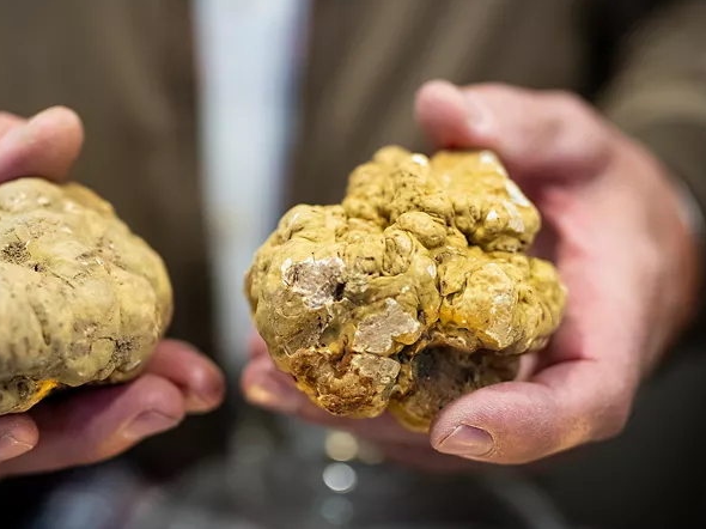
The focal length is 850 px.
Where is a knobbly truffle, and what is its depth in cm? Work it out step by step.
Pixel: (406, 287)
Opposite edges: (265, 338), (540, 225)
Apparent span = sqrt((540 - 265)**2 + (338 - 225)**2) = 297 px
Physical span ~ 9.9 cm
Depth = focal length * physical span / apparent span = 850 * 9.9 / 297 = 28.3 cm
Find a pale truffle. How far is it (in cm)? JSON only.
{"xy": [34, 301], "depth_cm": 25.9}
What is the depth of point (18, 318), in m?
0.253
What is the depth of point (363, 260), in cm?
27.4
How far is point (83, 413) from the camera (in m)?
0.297
